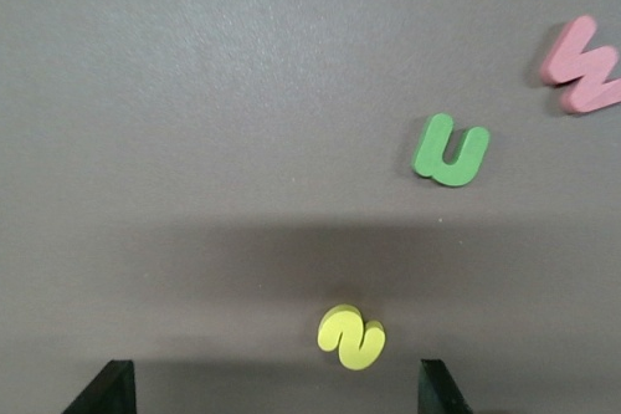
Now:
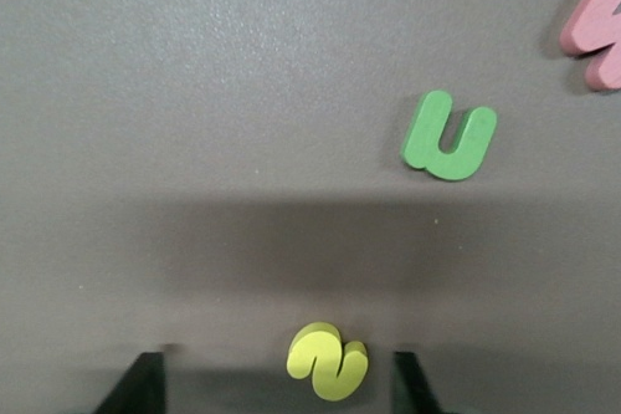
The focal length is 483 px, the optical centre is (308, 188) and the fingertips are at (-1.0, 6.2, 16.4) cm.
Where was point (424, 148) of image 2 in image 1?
[430, 160]
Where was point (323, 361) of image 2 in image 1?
[348, 336]
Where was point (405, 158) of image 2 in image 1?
[415, 168]
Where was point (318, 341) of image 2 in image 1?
[343, 319]
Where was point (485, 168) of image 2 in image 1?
[480, 176]
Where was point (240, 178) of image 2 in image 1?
[279, 185]
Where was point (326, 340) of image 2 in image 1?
[350, 318]
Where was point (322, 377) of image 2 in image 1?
[347, 349]
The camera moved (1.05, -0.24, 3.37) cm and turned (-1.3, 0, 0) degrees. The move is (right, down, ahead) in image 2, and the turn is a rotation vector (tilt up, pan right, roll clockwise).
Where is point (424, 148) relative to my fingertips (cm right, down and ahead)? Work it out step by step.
In image 1: (430, 160)
Lens distortion: small
With the camera's turn undone = (430, 160) rotated by (1.3, 0, 0) degrees = (430, 149)
Parallax in x = 430 − 424 = 6 px, too small to triangulate
Depth ≈ 14.5 cm
Right of the camera = (x − centre x) × depth / focal length = (424 − 308) × 14.5 / 483 = 3.5 cm
Down from the camera = (y − centre y) × depth / focal length = (148 − 188) × 14.5 / 483 = -1.2 cm
From the fingertips = (right, down, depth) − fingertips = (3.5, -1.2, 14.5) − (-1.0, 6.2, 16.4) = (4.5, -7.4, -1.9) cm
Would the fingertips close on that exact spot? no
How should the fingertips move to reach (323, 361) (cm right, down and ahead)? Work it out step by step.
In image 1: (348, 336)
Lens distortion: small
With the camera's turn undone = (348, 336) rotated by (1.3, 0, 0) degrees = (348, 324)
Parallax in y = 324 − 361 = -37 px
Pixels from centre = 324 − 188 = 136 px
Depth = (focal length × move down − pixels from centre × move ahead) / parallax = (483 × (-0.24) − 136 × 3.37) / (-37) = (-115.92 − 458.32) / (-37) = -574.24 / (-37) = 15.5 cm
Right of the camera = (x − centre x) × depth / focal length = (323 − 308) × 15.5 / 483 = 0.5 cm
Down from the camera = (y − centre y) × depth / focal length = (361 − 188) × 15.5 / 483 = 5.6 cm
From the fingertips = (right, down, depth) − fingertips = (0.5, 5.6, 15.5) − (-1.0, 6.2, 16.4) = (1.5, -0.6, -0.9) cm
Would the fingertips close on that exact spot? yes
